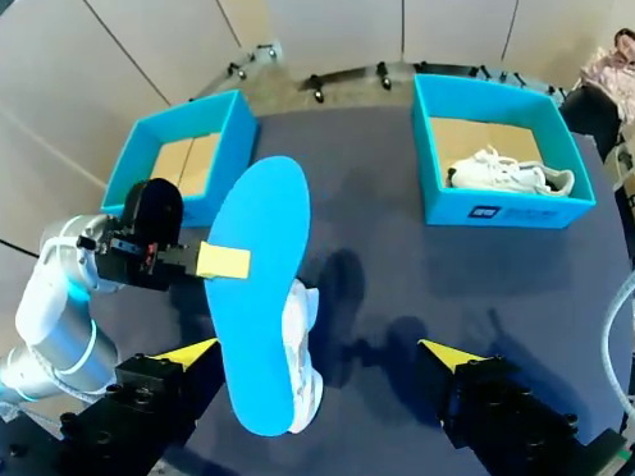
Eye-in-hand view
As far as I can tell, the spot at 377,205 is 21.5 inches from the camera.
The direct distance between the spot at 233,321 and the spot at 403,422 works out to 16.0 inches.
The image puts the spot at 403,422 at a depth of 15.6 inches.
